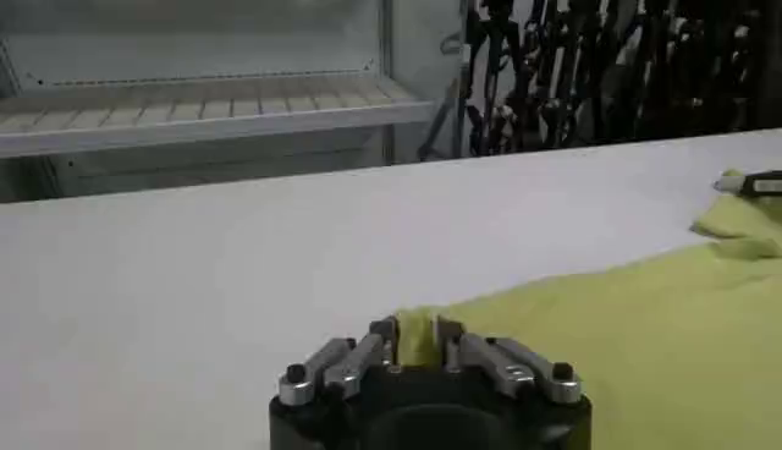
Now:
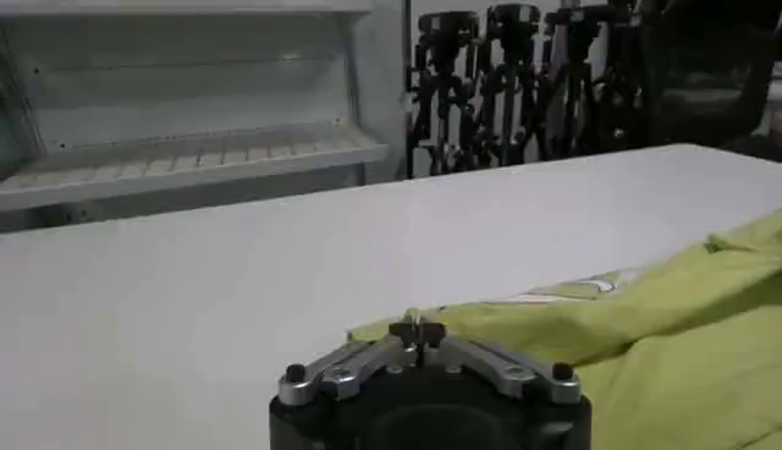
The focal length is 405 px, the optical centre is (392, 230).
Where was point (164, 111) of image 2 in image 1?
[162, 47]
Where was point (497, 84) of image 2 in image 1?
[557, 36]
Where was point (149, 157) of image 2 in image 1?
[144, 102]
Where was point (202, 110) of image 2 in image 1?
[207, 48]
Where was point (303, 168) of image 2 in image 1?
[328, 126]
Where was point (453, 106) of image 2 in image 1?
[506, 60]
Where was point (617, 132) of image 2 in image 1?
[694, 101]
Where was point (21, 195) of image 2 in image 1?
out of view
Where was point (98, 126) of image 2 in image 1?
[83, 61]
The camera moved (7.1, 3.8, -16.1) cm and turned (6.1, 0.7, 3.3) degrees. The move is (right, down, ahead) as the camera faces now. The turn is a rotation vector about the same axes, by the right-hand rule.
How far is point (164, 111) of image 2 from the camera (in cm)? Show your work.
Same point in image 1: (162, 47)
Lens distortion: small
Corrected for the turn = (162, 47) rotated by (-6.1, -0.7, -3.3) degrees = (156, 109)
Shift in x = 156 - 164 = -8 px, too small to triangulate
Estimated depth ≈ 120.7 cm
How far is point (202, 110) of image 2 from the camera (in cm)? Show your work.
Same point in image 1: (207, 48)
Lens distortion: small
Corrected for the turn = (207, 48) rotated by (-6.1, -0.7, -3.3) degrees = (200, 107)
Shift in y = 107 - 110 = -3 px, too small to triangulate
Estimated depth ≈ 124.3 cm
